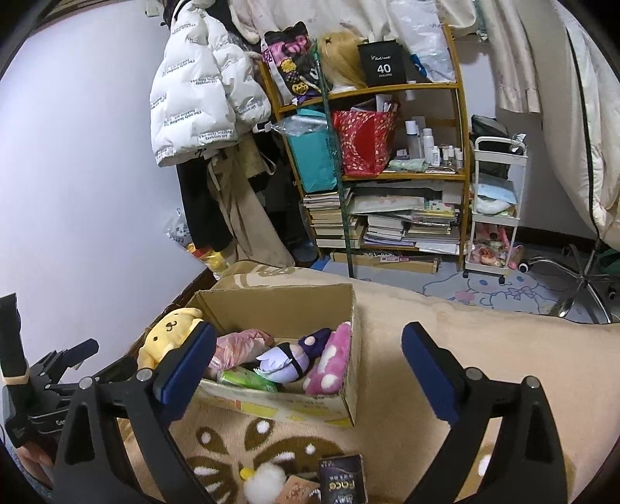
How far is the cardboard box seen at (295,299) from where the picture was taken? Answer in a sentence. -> From the lens, the cardboard box seen at (295,299) is about 0.310 m away.
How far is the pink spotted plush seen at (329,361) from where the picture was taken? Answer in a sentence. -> From the lens, the pink spotted plush seen at (329,361) is about 0.259 m away.
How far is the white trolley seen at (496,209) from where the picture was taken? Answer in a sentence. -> From the lens, the white trolley seen at (496,209) is about 0.633 m away.
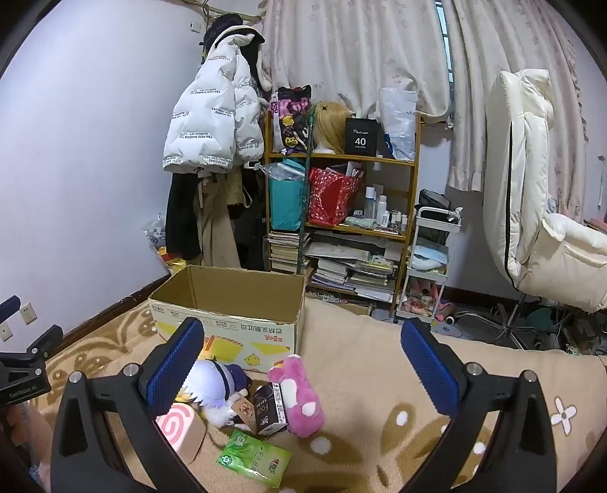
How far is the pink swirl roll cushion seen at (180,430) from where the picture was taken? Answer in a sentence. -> From the lens, the pink swirl roll cushion seen at (180,430) is about 0.186 m away.
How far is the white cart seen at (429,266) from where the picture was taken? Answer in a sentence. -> From the lens, the white cart seen at (429,266) is about 0.907 m away.
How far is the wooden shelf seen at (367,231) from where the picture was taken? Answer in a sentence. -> From the lens, the wooden shelf seen at (367,231) is about 1.005 m away.
